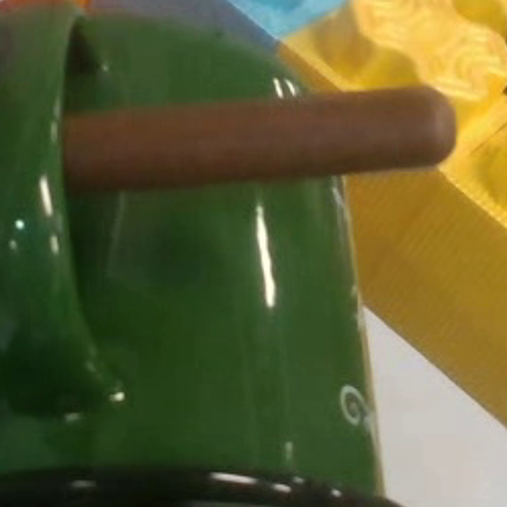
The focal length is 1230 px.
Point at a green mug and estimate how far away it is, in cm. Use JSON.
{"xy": [107, 381], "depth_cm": 15.0}
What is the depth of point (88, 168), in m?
0.141
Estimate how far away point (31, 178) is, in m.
0.138
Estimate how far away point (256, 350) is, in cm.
16.1
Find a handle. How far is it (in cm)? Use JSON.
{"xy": [15, 281], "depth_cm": 13.9}
